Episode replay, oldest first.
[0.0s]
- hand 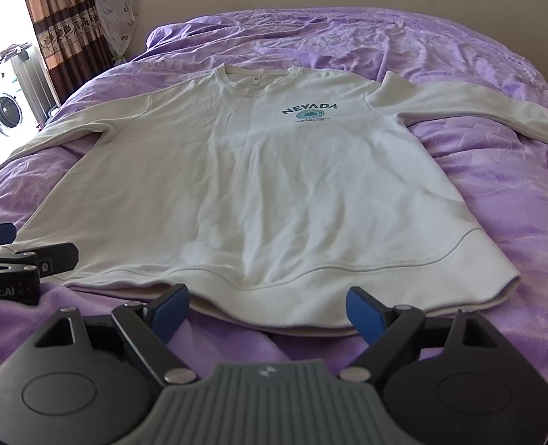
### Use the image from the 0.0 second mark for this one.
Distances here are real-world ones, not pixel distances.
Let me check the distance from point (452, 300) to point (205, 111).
A straight line from point (452, 300) to point (205, 111) would be 517 mm long.

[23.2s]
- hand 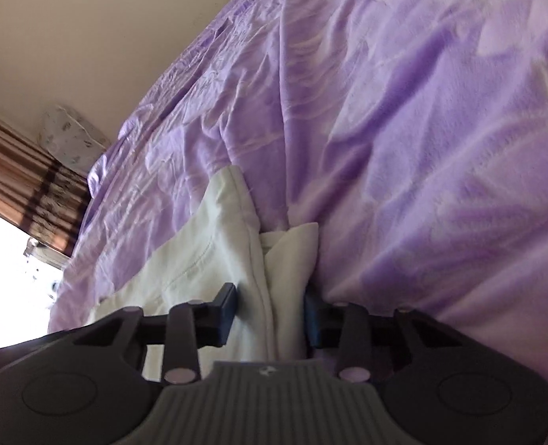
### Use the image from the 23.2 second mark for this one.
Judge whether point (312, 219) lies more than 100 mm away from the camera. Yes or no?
yes

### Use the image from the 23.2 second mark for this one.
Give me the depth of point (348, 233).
The range from the camera to point (348, 233) is 128 mm.

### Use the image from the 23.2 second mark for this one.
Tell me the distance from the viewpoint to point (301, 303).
The camera sees point (301, 303) at a depth of 118 mm.

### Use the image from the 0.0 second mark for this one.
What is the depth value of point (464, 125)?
The z-distance from the camera to point (464, 125) is 365 mm.

